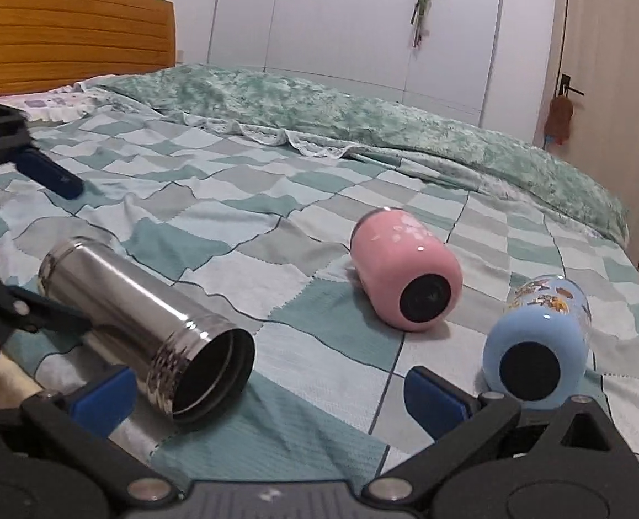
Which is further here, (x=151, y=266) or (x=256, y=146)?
(x=256, y=146)

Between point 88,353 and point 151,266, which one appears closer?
point 88,353

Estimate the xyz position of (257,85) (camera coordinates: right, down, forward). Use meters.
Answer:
(-0.194, -0.583, 1.272)

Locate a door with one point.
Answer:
[617, 55]

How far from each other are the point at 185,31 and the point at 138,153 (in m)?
1.801

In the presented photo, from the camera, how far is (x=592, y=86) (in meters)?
1.641

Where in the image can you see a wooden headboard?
[22, 33]

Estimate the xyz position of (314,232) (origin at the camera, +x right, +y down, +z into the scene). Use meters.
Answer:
(-0.006, -0.033, 0.500)

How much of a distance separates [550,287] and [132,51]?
2.071 meters

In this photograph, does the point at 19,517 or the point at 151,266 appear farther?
the point at 151,266

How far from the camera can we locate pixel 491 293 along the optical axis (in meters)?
0.438

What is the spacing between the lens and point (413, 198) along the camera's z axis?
0.786 meters

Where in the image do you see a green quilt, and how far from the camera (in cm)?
(381, 122), 105.8 cm

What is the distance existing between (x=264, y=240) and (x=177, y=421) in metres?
0.289

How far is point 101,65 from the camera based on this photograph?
5.080 feet

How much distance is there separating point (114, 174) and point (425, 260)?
54.3cm

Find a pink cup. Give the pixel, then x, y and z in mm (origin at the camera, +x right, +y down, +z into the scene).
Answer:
(406,277), at (68, 13, 314)

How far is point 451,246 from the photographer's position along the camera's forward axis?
0.550 m

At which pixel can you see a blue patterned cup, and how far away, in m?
(538, 343), 0.239 m

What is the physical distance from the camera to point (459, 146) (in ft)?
3.206

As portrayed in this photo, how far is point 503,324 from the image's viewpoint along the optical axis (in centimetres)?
26.4

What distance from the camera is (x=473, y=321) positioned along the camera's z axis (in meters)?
0.370
